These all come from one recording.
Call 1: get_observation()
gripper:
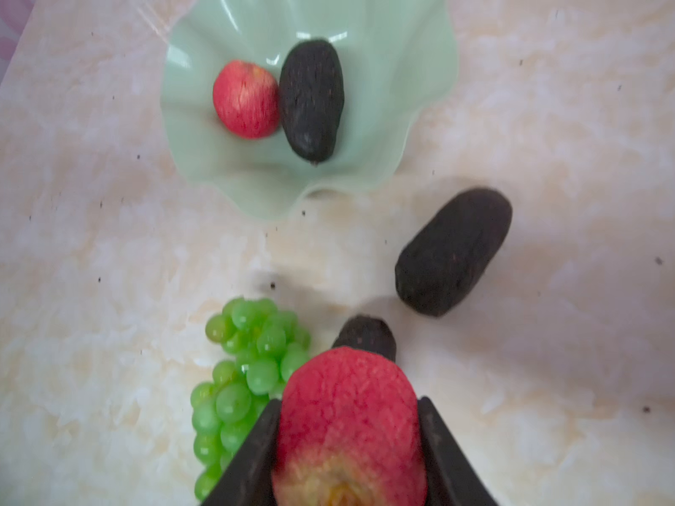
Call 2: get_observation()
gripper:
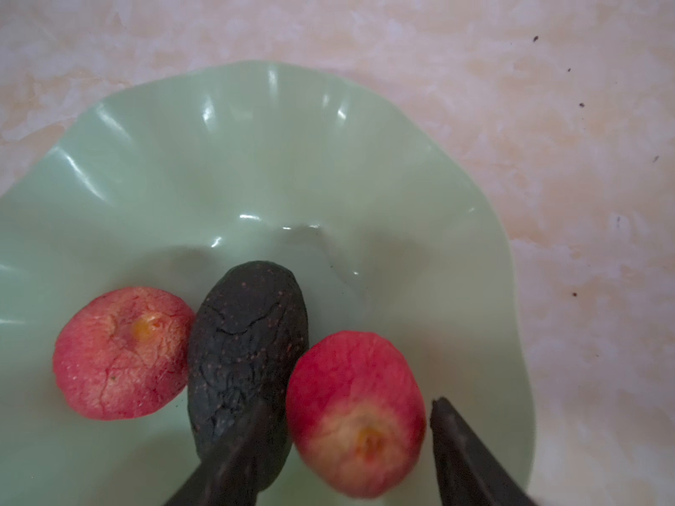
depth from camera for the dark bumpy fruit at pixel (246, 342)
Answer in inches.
approximately 4.4 inches

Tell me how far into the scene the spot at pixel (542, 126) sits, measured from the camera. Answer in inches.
approximately 7.0 inches

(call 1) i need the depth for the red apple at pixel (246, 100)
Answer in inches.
approximately 8.7 inches

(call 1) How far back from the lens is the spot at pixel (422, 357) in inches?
approximately 8.0 inches

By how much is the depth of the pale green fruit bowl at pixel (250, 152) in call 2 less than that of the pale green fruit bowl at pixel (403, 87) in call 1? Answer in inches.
2.8 inches

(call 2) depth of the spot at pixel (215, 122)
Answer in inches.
approximately 5.5 inches

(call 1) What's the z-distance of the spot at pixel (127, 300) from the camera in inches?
approximately 10.7 inches

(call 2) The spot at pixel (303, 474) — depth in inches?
approximately 5.4 inches

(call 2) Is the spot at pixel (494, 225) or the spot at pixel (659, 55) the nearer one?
the spot at pixel (494, 225)

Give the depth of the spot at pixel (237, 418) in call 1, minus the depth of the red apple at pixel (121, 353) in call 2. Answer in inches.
1.8 inches

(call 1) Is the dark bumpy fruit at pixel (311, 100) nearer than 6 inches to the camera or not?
no

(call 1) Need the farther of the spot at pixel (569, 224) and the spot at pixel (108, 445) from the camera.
the spot at pixel (108, 445)

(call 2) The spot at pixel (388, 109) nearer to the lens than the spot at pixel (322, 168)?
yes

